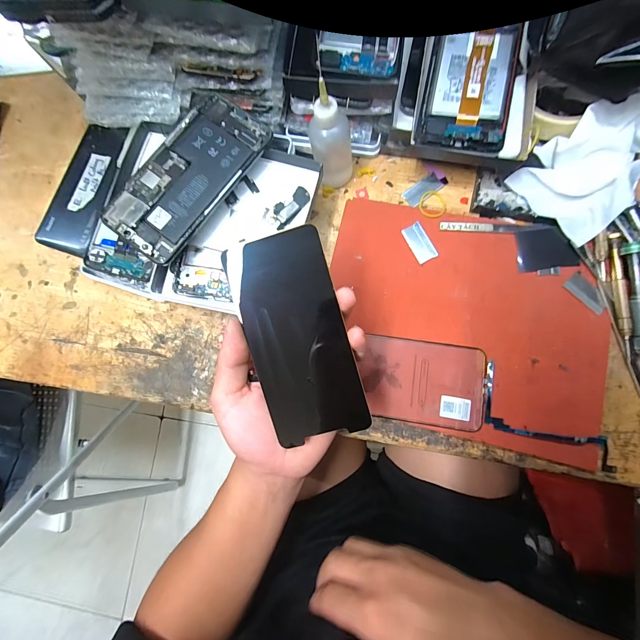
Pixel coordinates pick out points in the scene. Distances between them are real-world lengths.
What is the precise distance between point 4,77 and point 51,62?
138 mm

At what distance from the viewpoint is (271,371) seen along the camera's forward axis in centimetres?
22.7

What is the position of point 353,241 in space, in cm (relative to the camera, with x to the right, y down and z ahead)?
(3.3, -7.8, 31.1)

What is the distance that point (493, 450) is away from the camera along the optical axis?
0.901 feet

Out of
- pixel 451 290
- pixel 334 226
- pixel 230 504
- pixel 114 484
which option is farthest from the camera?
pixel 114 484

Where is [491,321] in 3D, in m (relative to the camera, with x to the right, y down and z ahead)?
(0.155, 0.002, 0.285)

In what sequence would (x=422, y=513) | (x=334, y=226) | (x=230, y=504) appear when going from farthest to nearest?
(x=422, y=513) > (x=334, y=226) > (x=230, y=504)

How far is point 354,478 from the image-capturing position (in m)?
0.420

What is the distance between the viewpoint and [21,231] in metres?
0.352

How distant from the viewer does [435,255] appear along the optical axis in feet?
0.983

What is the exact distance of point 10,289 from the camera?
0.343 m

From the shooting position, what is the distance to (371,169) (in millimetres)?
325

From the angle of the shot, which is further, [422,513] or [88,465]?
[88,465]

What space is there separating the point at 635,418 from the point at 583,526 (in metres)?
0.448

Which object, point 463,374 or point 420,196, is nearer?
point 463,374

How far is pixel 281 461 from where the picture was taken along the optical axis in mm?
236

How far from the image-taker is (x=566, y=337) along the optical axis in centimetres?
27.6

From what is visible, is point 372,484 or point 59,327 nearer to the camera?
point 59,327

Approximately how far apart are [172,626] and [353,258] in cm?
35.6

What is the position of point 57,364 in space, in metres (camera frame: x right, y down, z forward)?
(-0.269, 0.046, 0.324)

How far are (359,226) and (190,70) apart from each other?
0.202 metres

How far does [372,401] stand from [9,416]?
1.987ft

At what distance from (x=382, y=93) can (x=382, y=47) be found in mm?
34
